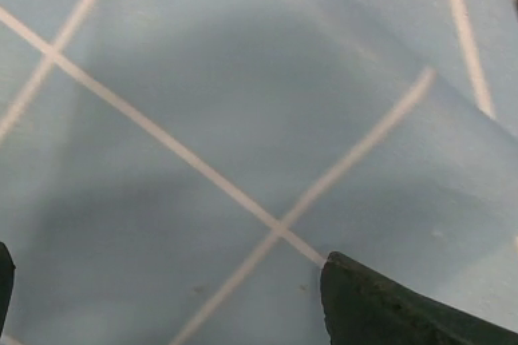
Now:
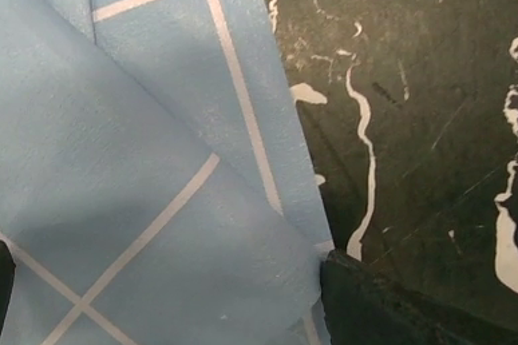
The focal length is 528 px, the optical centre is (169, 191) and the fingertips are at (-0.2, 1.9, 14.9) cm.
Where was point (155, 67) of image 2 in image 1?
out of view
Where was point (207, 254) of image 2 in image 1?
[417, 170]
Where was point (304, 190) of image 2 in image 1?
out of view
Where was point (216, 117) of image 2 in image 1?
[425, 22]
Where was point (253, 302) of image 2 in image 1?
[465, 217]
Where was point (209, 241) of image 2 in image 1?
[419, 156]
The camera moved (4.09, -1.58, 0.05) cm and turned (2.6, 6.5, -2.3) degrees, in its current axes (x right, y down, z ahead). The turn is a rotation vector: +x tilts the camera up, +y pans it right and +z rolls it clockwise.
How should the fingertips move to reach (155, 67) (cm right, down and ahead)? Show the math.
Match in image 1: out of view, so can't triangulate
Estimated depth: about 14.6 cm
Right of the camera = (x - centre x) * depth / focal length = (155 - 169) * 14.6 / 528 = -0.4 cm
Down from the camera = (y - centre y) * depth / focal length = (67 - 191) * 14.6 / 528 = -3.4 cm
From the fingertips = (right, down, depth) - fingertips = (-0.4, -3.4, 14.6) - (-0.2, 1.9, 14.9) = (-0.2, -5.3, -0.3) cm
Would closing now pinch that exact spot? no
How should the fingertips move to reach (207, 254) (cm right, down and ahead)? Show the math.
Match in image 1: (417, 170)
Lens distortion: small
Corrected for the turn = (417, 170) rotated by (-2.6, -6.5, 2.3) degrees = (347, 203)
Shift in x = 347 - 207 = 140 px
Pixels from centre = 347 - 169 = 178 px
Depth = (focal length * move right - pixels from centre * move ahead) / shift = (528 * 4.09 - 178 * 0.05) / 140 = (2159.52 - 8.9) / 140 = 2150.62 / 140 = 15.4 cm
Right of the camera = (x - centre x) * depth / focal length = (207 - 169) * 15.4 / 528 = 1.1 cm
Down from the camera = (y - centre y) * depth / focal length = (254 - 191) * 15.4 / 528 = 1.8 cm
From the fingertips = (right, down, depth) - fingertips = (1.1, 1.8, 15.4) - (-0.2, 1.9, 14.9) = (1.3, -0.1, 0.5) cm
Would closing now pinch that exact spot? yes
